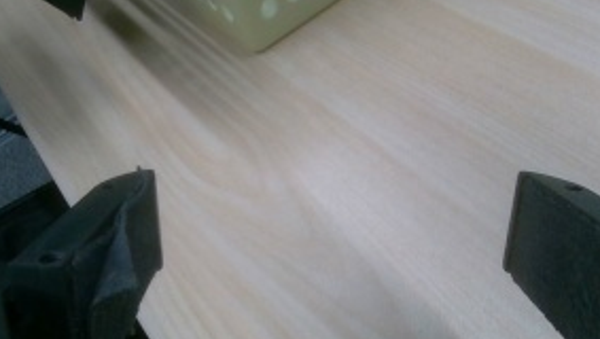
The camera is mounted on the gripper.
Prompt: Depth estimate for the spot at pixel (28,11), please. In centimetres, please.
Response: The spot at pixel (28,11) sits about 29.7 cm away.

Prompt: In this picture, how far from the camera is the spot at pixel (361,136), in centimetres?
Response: Estimated at 18.9 cm.

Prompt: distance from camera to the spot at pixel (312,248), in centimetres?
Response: Its depth is about 16.5 cm.

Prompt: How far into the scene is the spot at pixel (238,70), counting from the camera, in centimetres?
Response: The depth is 22.5 cm.

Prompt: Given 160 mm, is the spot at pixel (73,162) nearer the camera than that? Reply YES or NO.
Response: NO

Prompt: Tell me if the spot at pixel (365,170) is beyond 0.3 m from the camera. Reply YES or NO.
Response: NO

